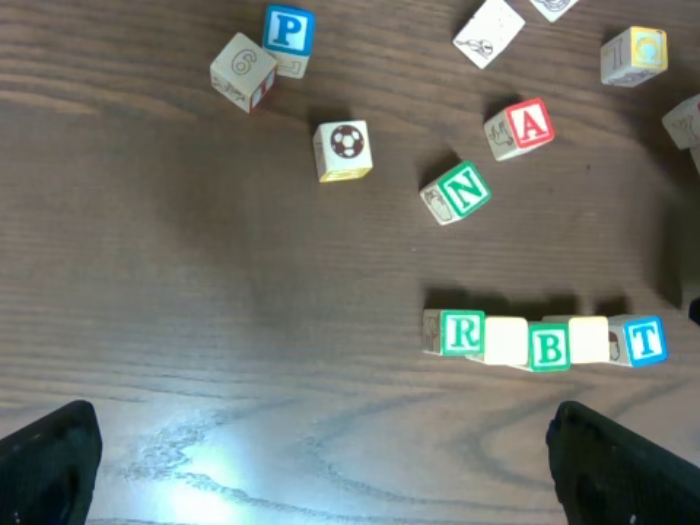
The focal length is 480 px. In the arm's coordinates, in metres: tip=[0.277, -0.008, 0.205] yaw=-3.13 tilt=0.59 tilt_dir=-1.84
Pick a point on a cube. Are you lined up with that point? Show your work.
Cube: at (635, 53)
Going straight down, the gripper lands at: (255, 349)
Error right in the picture ~ 0.261 m
Error up in the picture ~ 0.211 m
Picture right, in the arm's axes = (cos(yaw), sin(yaw)) = (cos(-3.13), sin(-3.13)) = (-1.000, -0.012)
Picture up, in the arm's axes = (-sin(yaw), cos(yaw)) = (0.012, -1.000)
Move = error right * picture right + error up * picture up = 0.261 * (-1.000, -0.012) + 0.211 * (0.012, -1.000) = (-0.258, -0.214) m
Target = tip + move = (0.277, -0.008) + (-0.258, -0.214) = (0.019, -0.222) m
Distance to move = sqrt((-0.258)**2 + (-0.214)**2) = 0.335 m
Lined up (within 0.02 m)? 0.335 >= 0.02, so no
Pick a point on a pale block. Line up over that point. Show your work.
Pale block: at (340, 139)
Going straight down, the gripper lands at: (255, 349)
Error right in the picture ~ 0.047 m
Error up in the picture ~ 0.131 m
Picture right, in the arm's axes = (cos(yaw), sin(yaw)) = (cos(-3.13), sin(-3.13)) = (-1.000, -0.012)
Picture up, in the arm's axes = (-sin(yaw), cos(yaw)) = (0.012, -1.000)
Move = error right * picture right + error up * picture up = 0.047 * (-1.000, -0.012) + 0.131 * (0.012, -1.000) = (-0.045, -0.132) m
Target = tip + move = (0.277, -0.008) + (-0.045, -0.132) = (0.232, -0.140) m
Distance to move = sqrt((-0.045)**2 + (-0.132)**2) = 0.139 m
Lined up to begin with (within 0.02 m)? 0.139 >= 0.02, so no
